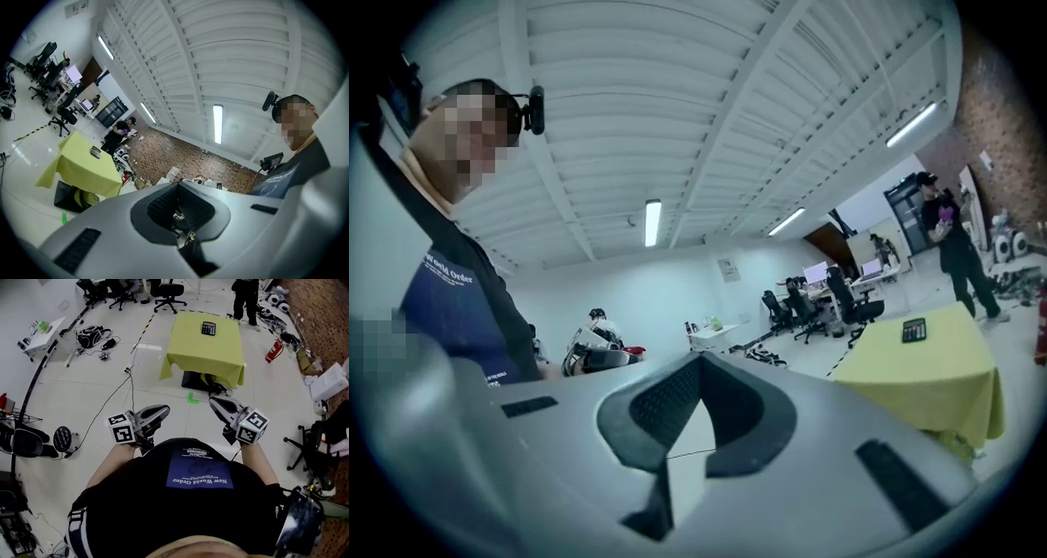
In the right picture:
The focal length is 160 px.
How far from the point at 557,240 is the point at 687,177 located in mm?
2449

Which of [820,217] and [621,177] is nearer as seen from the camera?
[621,177]

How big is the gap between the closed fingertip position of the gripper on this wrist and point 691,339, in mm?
3306

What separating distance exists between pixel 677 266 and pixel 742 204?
6.295 feet

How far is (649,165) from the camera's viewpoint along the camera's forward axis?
1.723 meters

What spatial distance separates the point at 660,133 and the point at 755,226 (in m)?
3.628

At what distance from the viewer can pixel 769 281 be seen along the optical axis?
424.3 cm

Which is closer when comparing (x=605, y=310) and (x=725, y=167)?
(x=725, y=167)

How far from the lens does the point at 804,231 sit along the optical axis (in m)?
4.898

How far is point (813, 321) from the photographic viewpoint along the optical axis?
8.989 feet

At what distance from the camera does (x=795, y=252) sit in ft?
16.199

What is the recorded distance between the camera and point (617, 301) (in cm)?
306.5

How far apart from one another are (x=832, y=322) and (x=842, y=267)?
16.935ft

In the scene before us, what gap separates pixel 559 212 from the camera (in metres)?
1.881

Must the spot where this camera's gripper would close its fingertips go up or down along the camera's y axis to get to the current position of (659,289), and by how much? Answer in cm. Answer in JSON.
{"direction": "down", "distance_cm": 23.3}

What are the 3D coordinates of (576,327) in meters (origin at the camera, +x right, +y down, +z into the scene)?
(-2.350, 1.003, 2.696)

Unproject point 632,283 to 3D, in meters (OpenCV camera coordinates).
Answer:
(-1.354, 0.169, 3.244)

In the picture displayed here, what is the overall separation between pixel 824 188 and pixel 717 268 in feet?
10.114

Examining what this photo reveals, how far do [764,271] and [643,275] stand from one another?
3.101 metres

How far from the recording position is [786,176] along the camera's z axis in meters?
2.290

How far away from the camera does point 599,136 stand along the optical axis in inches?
46.03

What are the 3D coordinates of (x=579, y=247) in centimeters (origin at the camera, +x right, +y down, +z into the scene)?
(-230.7, -54.0, 280.0)

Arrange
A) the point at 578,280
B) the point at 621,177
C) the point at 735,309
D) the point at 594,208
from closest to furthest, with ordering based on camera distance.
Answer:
1. the point at 621,177
2. the point at 594,208
3. the point at 578,280
4. the point at 735,309

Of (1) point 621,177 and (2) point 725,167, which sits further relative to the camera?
(2) point 725,167

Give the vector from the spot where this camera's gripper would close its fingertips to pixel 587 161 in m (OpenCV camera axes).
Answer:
(-1.180, -1.285, 1.255)

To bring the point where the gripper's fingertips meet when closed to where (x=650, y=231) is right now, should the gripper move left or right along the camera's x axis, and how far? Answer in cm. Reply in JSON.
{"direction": "left", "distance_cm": 70.8}

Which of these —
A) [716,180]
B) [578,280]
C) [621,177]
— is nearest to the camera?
[621,177]
